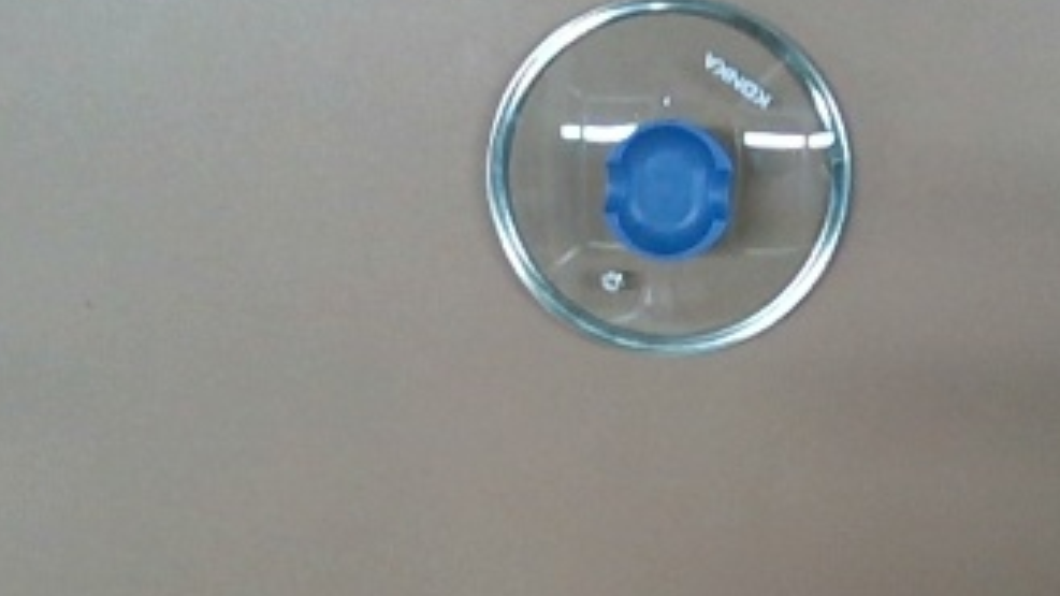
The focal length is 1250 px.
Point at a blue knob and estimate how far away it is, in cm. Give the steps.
Location: (668, 175)
Edge pixels: (670, 120), (670, 259)
Size in the image = 259 - 120 = 139 px
Actual size: about 6.0 cm
Distance from the camera = focal length * actual size / size in the image = 1250 * 6.0 / 139 = 54.0 cm
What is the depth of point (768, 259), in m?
0.615
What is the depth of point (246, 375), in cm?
62.3
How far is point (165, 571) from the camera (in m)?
0.647
